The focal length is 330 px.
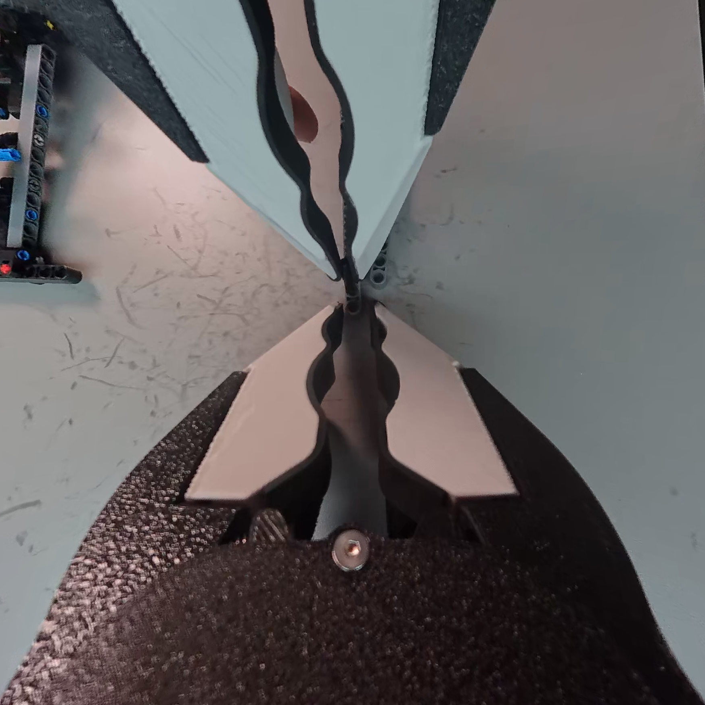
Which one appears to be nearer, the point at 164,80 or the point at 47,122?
the point at 164,80

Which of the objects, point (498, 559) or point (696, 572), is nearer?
point (498, 559)

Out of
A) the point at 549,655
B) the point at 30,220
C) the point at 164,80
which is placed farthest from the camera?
the point at 30,220

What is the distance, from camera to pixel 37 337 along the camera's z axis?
17.1 cm

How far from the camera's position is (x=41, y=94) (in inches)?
6.88

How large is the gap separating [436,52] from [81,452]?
0.204 m

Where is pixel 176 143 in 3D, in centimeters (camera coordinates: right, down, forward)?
(-4.5, -5.5, 8.4)

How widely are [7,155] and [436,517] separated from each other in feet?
0.773

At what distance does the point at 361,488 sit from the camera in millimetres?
143

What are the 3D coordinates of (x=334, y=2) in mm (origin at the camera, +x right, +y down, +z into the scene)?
(-3, -67, 60)

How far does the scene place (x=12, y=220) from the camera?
6.71 inches

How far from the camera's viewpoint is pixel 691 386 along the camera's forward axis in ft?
0.435

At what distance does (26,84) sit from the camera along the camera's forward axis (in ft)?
0.562

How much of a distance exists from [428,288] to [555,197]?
77 millimetres

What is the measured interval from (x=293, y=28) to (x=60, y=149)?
15.0 cm

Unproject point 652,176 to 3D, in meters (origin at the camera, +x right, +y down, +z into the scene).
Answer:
(0.145, -0.084, 0.148)

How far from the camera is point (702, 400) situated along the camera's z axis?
0.431 ft

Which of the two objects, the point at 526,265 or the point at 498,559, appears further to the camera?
the point at 526,265

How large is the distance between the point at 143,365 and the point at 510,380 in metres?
0.173

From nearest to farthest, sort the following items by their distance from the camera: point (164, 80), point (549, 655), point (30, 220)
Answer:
point (549, 655) < point (164, 80) < point (30, 220)

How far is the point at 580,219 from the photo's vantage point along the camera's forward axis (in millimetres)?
149

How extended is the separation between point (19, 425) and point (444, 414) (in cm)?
20.2

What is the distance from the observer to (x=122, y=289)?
0.559ft
